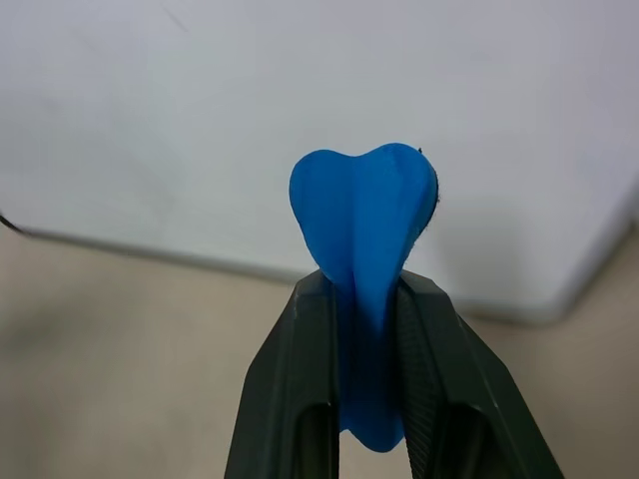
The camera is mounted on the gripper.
The depth of pixel x=553, y=292 is 0.188 m.
The depth of pixel x=351, y=300 is 0.083 m.
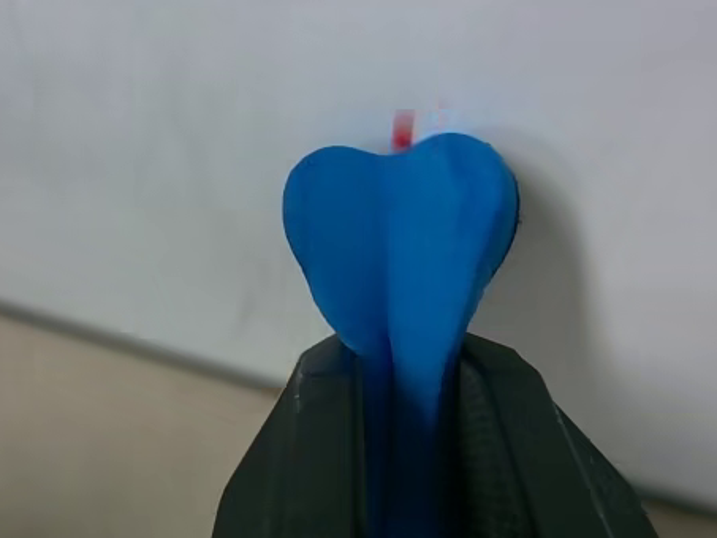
The depth of pixel x=474, y=511 is 0.075 m.
The depth of pixel x=176, y=189 is 0.117 m.
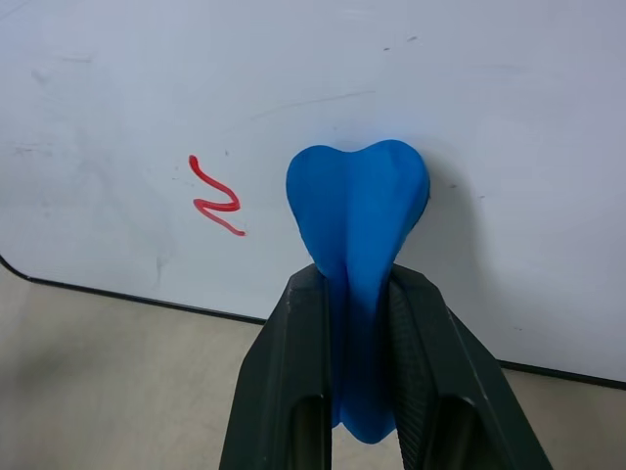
The depth of pixel x=391, y=406 is 0.082 m.
The depth of pixel x=217, y=159 is 0.123 m.
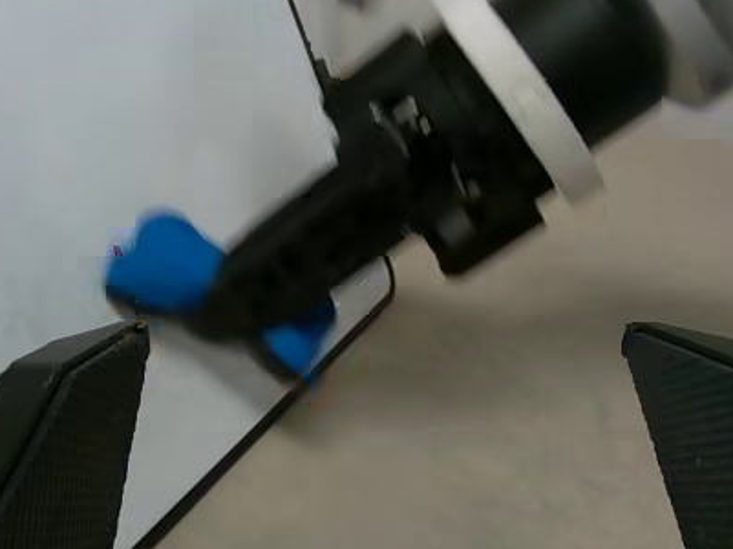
The depth of pixel x=192, y=315 is 0.214 m.
The depth of pixel x=156, y=180 is 0.226 m.
